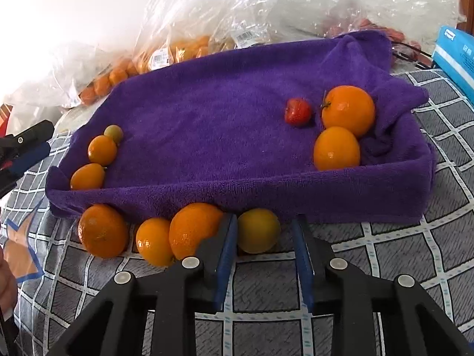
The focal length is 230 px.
What's the minimum gripper opening that fits around the small red fruit at (298,111)?
Approximately 2.2 centimetres

Tell me which of the purple towel and the yellow fruit at (259,228) sits nearer to the lens.
The yellow fruit

